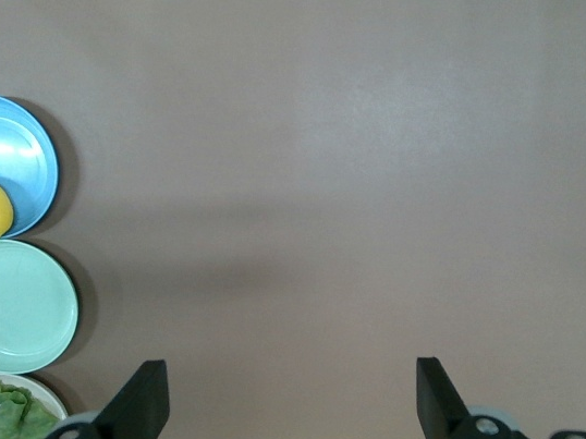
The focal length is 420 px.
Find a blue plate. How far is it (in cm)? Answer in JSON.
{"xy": [12, 154], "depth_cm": 58.0}
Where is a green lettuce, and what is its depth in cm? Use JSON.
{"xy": [22, 421], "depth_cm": 61.1}
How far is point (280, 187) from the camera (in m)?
0.59
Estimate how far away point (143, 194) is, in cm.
59.3
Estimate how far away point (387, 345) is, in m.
0.62
